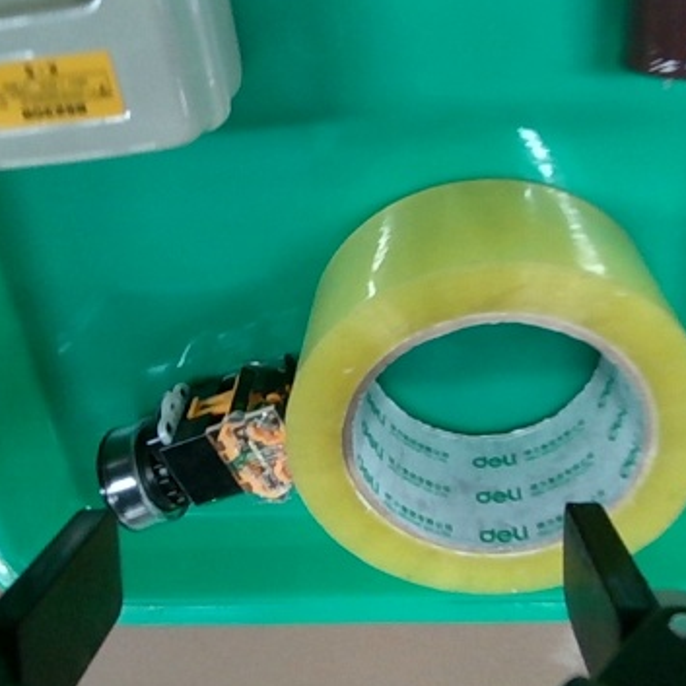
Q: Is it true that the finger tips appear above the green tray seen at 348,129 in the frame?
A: no
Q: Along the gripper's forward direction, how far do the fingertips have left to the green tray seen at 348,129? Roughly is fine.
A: 5 cm
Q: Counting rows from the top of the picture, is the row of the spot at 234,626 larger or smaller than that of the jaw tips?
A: larger
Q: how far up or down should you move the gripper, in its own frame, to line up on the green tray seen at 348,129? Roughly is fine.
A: 9 cm up
